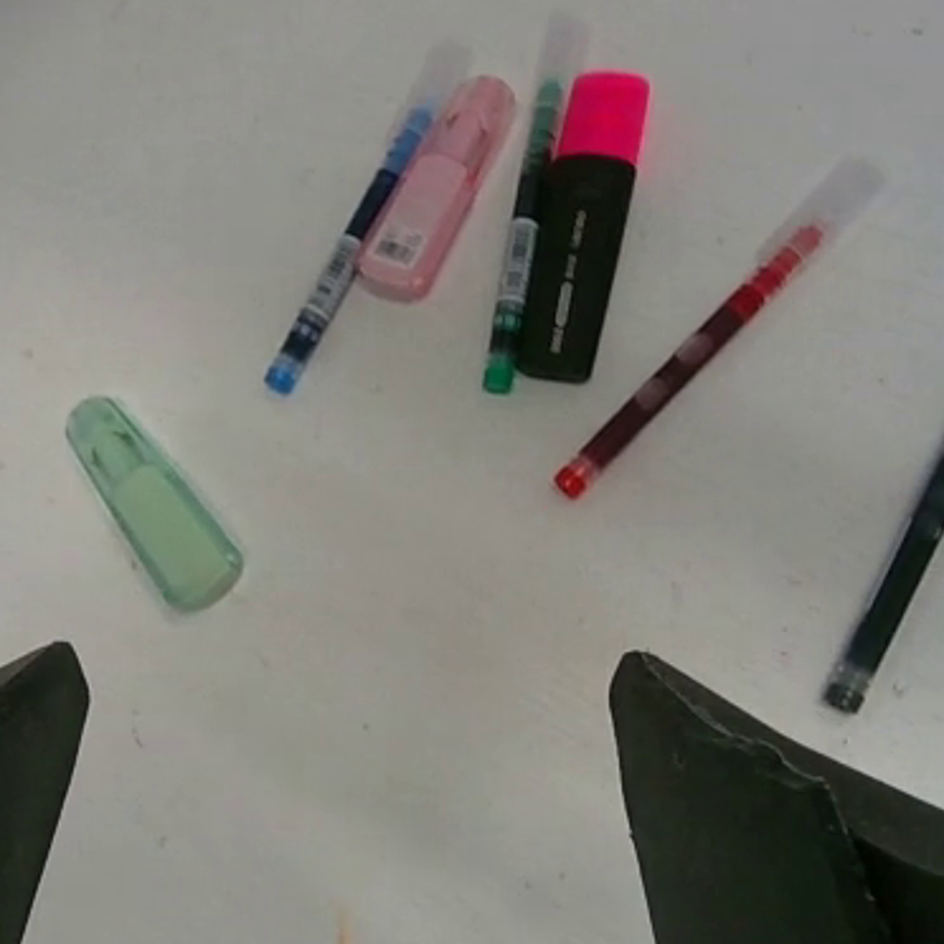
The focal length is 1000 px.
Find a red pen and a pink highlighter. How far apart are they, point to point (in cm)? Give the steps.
Red pen: pixel (851, 183), depth ≈ 31.2 cm
Pink highlighter: pixel (417, 232), depth ≈ 32.6 cm
Gap in the image plane ≈ 13.7 cm
Depth gap = 32.6 − 31.2 = 1.4 cm
Straight-line distance = √(gap in the image plane² + depth gap²) = √(13.7² + 1.4²) = 13.8 cm
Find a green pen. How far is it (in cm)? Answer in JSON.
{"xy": [569, 36], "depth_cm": 34.8}
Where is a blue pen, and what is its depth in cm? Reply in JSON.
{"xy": [445, 69], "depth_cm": 35.6}
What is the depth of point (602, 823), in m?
0.280
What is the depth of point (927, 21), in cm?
32.2
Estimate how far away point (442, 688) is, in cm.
29.9
